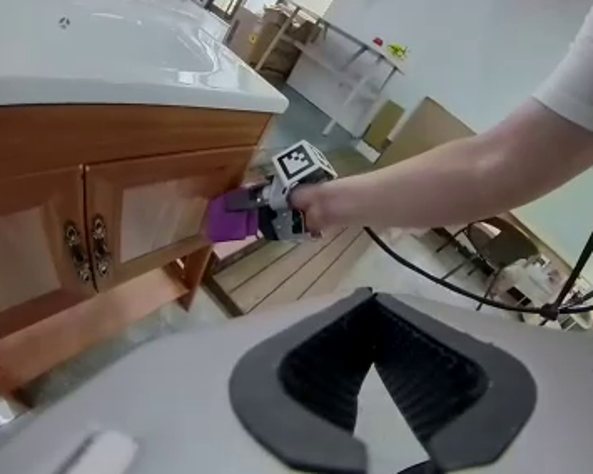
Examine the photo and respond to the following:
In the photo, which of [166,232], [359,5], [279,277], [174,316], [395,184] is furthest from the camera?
[359,5]

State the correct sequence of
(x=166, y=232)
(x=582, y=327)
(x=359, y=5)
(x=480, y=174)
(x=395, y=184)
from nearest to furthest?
(x=480, y=174)
(x=395, y=184)
(x=166, y=232)
(x=582, y=327)
(x=359, y=5)

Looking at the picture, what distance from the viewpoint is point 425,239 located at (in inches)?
87.03

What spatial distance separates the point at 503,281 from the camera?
195.6cm

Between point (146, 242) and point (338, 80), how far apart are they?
2.412 m

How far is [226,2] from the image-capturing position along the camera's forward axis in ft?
10.259

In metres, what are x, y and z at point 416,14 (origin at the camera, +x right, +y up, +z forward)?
(1.030, 2.092, 1.588)

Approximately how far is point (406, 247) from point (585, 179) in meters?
1.938

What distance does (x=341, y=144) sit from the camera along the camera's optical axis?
6.422 feet

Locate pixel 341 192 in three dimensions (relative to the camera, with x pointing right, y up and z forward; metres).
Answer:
(0.066, 0.066, 0.374)

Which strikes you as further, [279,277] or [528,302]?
[528,302]

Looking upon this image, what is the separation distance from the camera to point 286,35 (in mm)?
1973

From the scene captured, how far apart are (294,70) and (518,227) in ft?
8.582

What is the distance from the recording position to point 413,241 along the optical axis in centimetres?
210.8

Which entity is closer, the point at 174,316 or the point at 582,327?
the point at 174,316

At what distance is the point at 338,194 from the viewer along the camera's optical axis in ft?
1.238

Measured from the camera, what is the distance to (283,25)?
187.5cm

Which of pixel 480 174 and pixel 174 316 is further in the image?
pixel 174 316

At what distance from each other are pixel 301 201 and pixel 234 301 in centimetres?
62.3

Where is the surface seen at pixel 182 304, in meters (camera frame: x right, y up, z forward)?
(-0.393, -0.240, 0.907)

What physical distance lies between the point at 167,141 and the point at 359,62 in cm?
231.5

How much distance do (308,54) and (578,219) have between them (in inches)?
127.77

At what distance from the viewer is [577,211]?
4.931 ft
